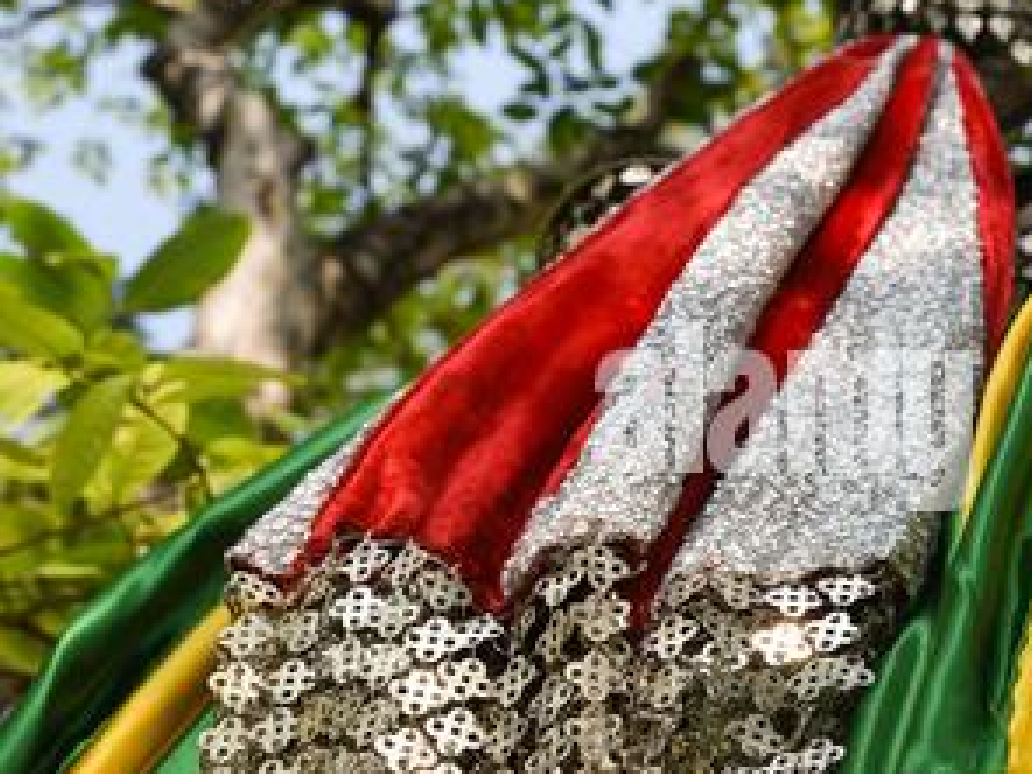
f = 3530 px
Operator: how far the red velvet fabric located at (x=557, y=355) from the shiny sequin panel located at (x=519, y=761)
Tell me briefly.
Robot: 0.24m
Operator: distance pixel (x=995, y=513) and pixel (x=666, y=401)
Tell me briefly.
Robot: approx 0.17m
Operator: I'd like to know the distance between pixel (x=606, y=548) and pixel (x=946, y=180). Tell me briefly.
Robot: Estimated: 0.42m.
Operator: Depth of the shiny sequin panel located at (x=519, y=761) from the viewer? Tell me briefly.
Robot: It's roughly 1.40m from the lens.
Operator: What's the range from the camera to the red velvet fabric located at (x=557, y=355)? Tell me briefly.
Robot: 1.57m, roughly.
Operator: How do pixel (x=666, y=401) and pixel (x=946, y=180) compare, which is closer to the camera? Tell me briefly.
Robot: Pixel (x=666, y=401) is closer to the camera.
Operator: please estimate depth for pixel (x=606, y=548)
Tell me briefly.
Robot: Approximately 1.42m.
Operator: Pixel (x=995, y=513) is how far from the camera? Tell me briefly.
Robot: Maybe 1.43m.
